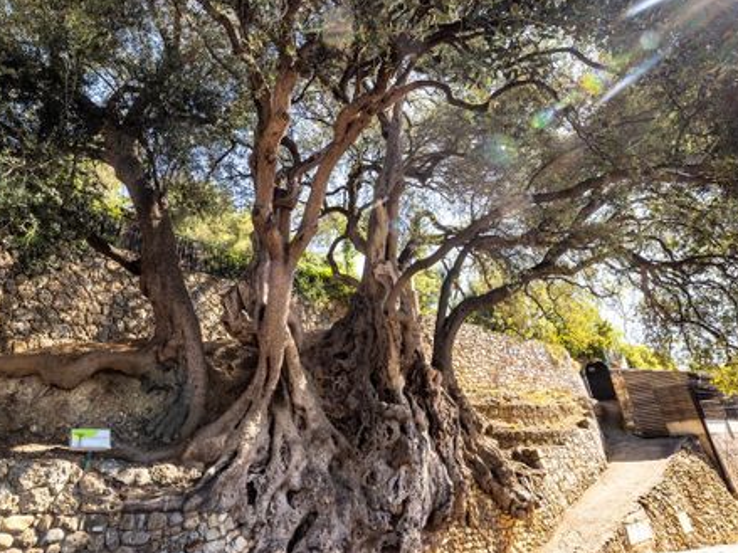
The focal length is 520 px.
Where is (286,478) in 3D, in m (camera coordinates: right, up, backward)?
(-1.03, -2.50, -6.36)

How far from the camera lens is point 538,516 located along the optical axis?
10.2 metres

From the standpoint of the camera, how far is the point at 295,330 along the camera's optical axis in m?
7.79

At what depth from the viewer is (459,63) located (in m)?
5.91

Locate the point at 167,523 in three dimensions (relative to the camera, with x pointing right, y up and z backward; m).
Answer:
(-2.13, -2.60, -5.35)

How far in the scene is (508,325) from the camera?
17653mm

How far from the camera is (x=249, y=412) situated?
257 inches

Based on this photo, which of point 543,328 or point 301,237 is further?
point 543,328

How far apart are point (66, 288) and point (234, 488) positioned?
19.2 feet

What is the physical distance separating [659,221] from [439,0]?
5.25 m

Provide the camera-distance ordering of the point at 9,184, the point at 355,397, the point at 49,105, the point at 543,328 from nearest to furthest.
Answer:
the point at 9,184
the point at 49,105
the point at 355,397
the point at 543,328

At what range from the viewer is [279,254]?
6.73 meters

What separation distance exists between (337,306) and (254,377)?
6872 mm

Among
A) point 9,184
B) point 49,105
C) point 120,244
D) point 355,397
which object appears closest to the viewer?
point 9,184

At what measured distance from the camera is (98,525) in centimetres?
497

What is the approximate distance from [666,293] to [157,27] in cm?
990

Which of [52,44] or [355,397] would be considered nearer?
[52,44]

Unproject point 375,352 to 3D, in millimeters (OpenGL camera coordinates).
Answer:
(96, -1236, -8434)

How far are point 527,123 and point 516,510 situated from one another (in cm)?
654

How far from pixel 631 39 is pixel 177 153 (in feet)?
21.1

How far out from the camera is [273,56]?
21.5 ft

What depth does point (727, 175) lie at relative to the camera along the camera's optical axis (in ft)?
23.1

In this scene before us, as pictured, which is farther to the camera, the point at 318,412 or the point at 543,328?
the point at 543,328
